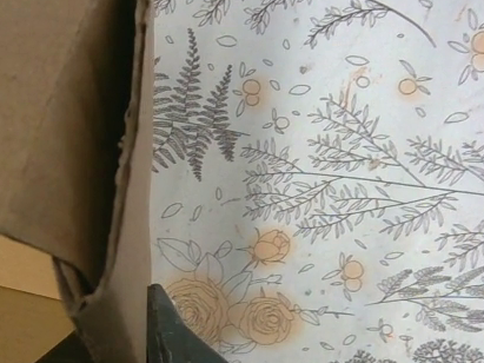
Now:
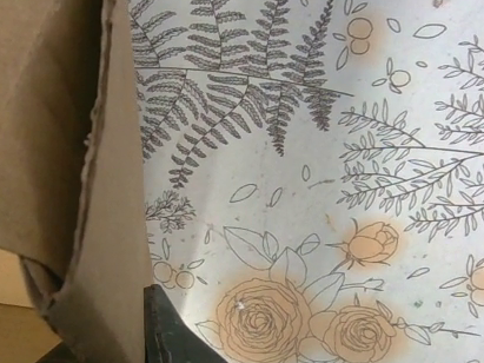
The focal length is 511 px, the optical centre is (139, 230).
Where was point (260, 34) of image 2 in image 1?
[180, 90]
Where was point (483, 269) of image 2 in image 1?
[351, 263]
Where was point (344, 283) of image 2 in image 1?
[252, 279]
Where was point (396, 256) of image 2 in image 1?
[289, 256]
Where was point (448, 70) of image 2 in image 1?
[314, 117]
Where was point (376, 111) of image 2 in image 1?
[267, 146]
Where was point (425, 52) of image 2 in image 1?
[298, 104]
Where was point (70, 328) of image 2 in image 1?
on the gripper
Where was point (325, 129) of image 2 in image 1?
[231, 160]
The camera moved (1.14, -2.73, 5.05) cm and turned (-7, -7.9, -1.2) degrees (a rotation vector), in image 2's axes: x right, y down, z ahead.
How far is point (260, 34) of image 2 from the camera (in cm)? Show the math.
Match in image 1: (180, 90)
Lens distortion: small
With the camera's turn undone = (180, 90) rotated by (7, 7.9, 1.2) degrees = (259, 18)
Parallax in y = 18 - 34 = -16 px
Pixels from centre = 18 - 230 = -212 px
Depth = (focal length * move down - pixels from centre * move ahead) / parallax = (511 * (-2.73) - (-212) * 5.05) / (-16) = (-1395.03 - (-1070.6)) / (-16) = -324.43 / (-16) = 20.3 cm
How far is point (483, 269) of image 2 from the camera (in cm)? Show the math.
Match in image 1: (351, 263)
Lens distortion: small
With the camera's turn undone = (351, 263) rotated by (7, 7.9, 1.2) degrees = (439, 206)
Parallax in y = 206 - 269 = -63 px
Pixels from centre = 206 - 230 = -24 px
Depth = (focal length * move down - pixels from centre * move ahead) / parallax = (511 * (-2.73) - (-24) * 5.05) / (-63) = (-1395.03 - (-121.2)) / (-63) = -1273.83 / (-63) = 20.2 cm
